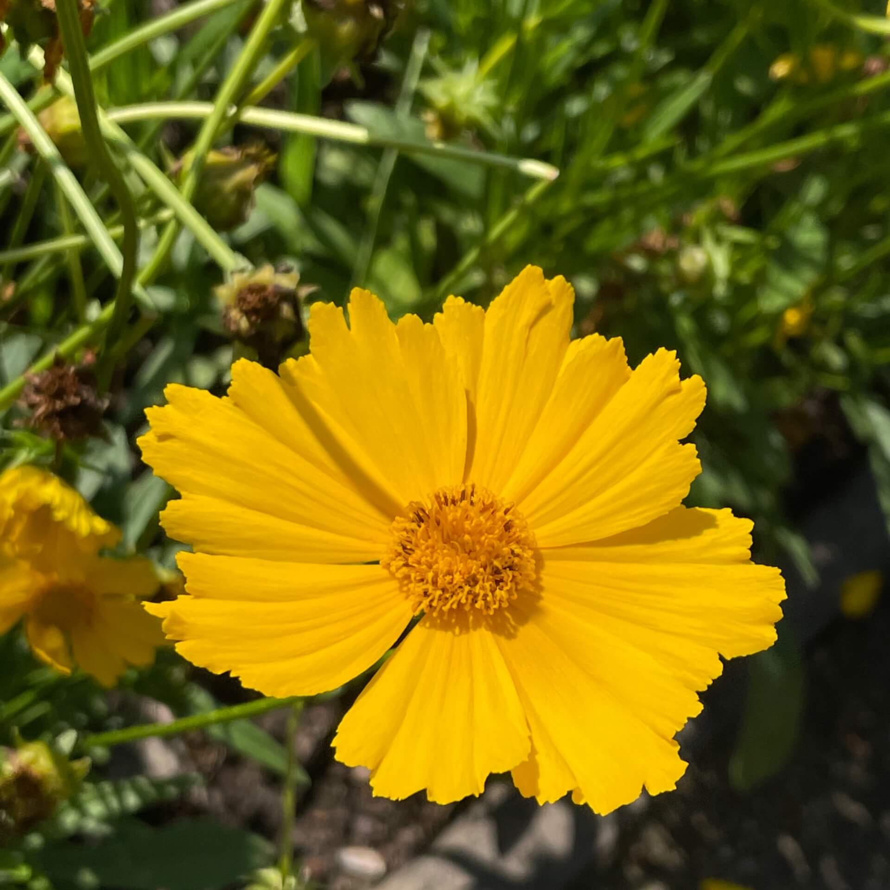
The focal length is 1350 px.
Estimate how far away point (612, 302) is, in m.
0.193
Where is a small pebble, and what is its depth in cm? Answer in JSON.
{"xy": [361, 862], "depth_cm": 21.4}
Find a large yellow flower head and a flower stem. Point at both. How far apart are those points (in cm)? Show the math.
Large yellow flower head: at (466, 547), depth ≈ 13.1 cm
Flower stem: at (188, 722), depth ≈ 12.7 cm
Gap in the image plane ≈ 3.1 cm
Depth gap = 13.1 − 12.7 = 0.4 cm
Straight-line distance = √(gap in the image plane² + depth gap²) = √(3.1² + 0.4²) = 3.1 cm
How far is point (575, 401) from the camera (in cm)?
12.6
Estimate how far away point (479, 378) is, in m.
0.127
